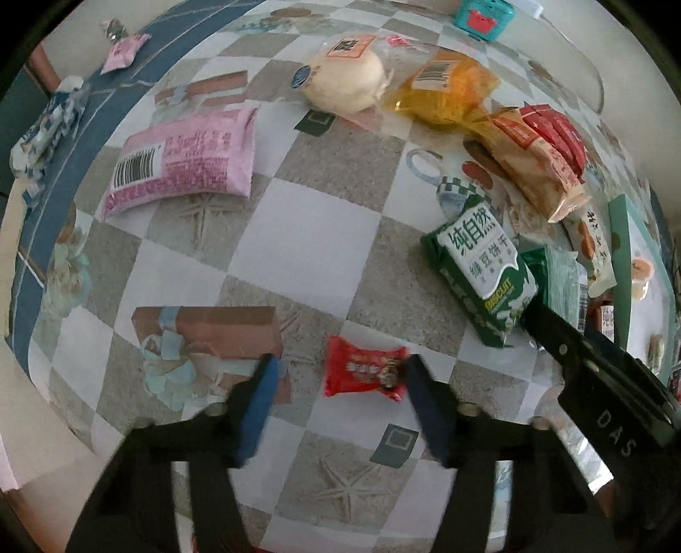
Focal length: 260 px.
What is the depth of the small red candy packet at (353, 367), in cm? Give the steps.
True size: about 3.3 cm
Opposite edges: (326, 365), (397, 372)
Apparent size = sqrt((397 - 326)^2 + (372 - 365)^2) = 71 px
Distance = focal length * true size / apparent size = 260 * 3.3 / 71 = 12.1 cm
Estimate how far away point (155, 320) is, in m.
0.120
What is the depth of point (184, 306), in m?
0.123
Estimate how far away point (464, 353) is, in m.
0.132
